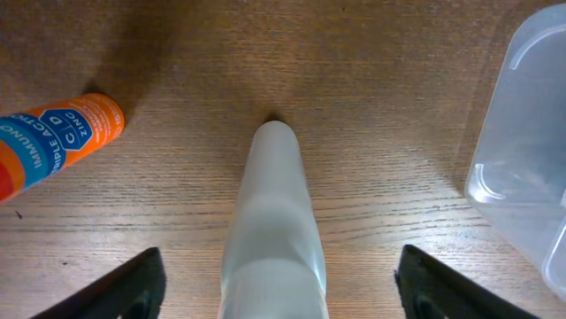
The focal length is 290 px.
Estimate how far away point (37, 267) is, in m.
0.203
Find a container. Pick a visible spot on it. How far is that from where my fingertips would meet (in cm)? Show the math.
Where the fingertips would meet: pixel (280, 262), depth ≈ 9.5 cm
Container: pixel (51, 134), depth ≈ 11.3 cm
Forward = object depth - fingertip depth = 11.3 - 9.5 = 1.8 cm
Right of the fingertips ≈ -9.2 cm
Down from the fingertips ≈ -4.4 cm
Straight-line distance = sqrt(forward^2 + right^2 + down^2) = sqrt(1.8^2 + (-9.2)^2 + (-4.4)^2) = 10.4 cm
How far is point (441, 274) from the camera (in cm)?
7.2
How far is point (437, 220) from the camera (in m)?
0.190
